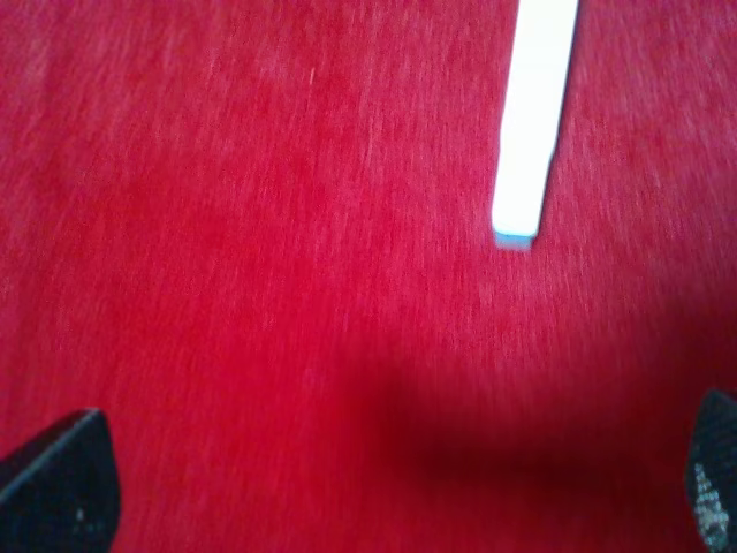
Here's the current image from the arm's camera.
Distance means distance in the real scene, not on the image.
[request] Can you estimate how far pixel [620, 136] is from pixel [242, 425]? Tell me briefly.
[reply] Around 13.2 centimeters.
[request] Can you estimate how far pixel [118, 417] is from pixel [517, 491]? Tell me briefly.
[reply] Around 11.9 centimeters.
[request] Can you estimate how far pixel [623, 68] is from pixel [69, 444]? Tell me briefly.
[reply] Around 15.5 centimeters.
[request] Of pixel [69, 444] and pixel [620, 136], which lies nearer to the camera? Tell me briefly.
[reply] Pixel [69, 444] is closer to the camera.
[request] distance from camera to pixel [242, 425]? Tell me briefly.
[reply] It's 20.5 centimeters away.
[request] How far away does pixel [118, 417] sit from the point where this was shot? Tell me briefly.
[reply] Pixel [118, 417] sits about 20.7 centimeters away.
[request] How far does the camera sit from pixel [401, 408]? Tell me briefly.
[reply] 20.2 centimeters from the camera.
